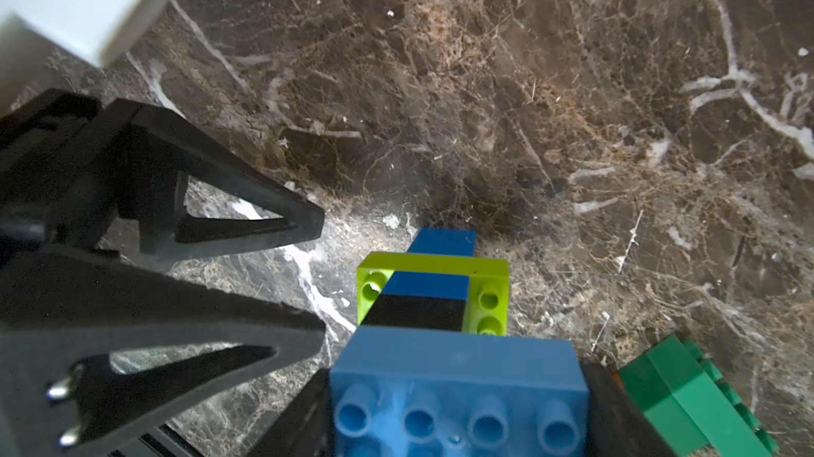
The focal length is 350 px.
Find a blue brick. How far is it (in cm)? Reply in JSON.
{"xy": [462, 411], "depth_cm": 8.4}
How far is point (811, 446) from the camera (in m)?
0.202
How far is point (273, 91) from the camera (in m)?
0.194
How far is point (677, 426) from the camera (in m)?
0.172
